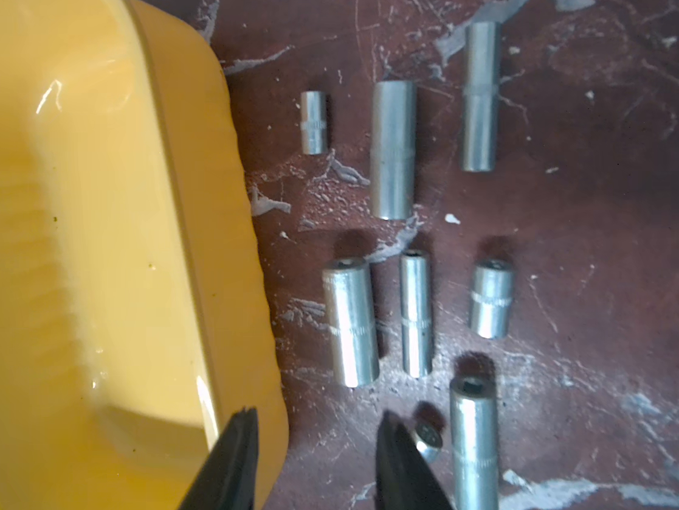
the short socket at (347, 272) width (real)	2 centimetres
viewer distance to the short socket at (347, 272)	16 centimetres
